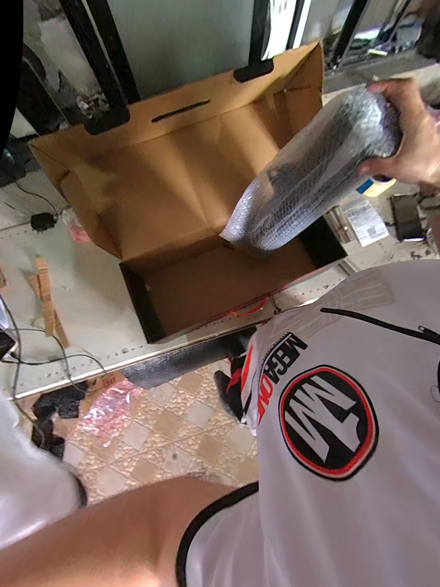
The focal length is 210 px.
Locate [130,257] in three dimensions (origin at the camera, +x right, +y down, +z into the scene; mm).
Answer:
(-232, -93, 538)

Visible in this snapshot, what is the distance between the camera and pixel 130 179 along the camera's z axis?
0.481m

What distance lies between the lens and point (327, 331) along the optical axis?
0.205 m

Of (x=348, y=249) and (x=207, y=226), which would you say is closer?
(x=207, y=226)

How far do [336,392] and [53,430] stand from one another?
1.823 meters

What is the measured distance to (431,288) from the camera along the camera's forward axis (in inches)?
7.08

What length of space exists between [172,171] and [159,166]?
0.029 metres

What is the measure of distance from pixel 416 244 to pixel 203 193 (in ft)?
2.292

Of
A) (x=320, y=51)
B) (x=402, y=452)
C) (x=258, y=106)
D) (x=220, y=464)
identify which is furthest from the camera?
(x=220, y=464)

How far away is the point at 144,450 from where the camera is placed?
1309 millimetres

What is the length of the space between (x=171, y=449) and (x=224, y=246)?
1.345 meters

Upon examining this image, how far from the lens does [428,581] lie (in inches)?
3.40

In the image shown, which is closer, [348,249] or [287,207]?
[287,207]

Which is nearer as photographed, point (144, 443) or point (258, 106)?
point (258, 106)

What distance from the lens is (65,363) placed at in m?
0.608

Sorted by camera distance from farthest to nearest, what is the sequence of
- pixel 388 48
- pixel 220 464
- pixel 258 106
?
pixel 220 464, pixel 388 48, pixel 258 106

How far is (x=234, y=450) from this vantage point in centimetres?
129.2

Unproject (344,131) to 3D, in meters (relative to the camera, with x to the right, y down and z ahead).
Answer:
(0.162, -0.212, 0.270)

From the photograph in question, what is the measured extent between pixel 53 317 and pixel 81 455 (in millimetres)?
1237

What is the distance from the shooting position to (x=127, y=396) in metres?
1.269

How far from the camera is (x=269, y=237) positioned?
0.500m

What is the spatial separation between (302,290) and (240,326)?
22.6 centimetres

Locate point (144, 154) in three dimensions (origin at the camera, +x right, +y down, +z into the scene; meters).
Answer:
(-0.166, -0.307, 0.455)
